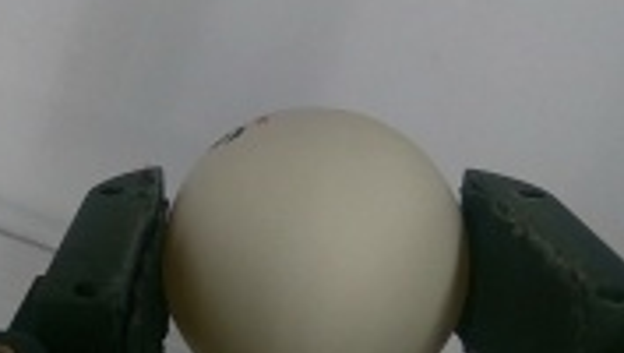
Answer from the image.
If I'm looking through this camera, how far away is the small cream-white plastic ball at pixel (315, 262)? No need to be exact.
8 cm
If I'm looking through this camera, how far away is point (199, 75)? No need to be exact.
31 cm
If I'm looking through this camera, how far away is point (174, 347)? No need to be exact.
30 cm
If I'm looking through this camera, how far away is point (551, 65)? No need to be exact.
29 cm
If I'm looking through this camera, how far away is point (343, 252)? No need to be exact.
8 cm
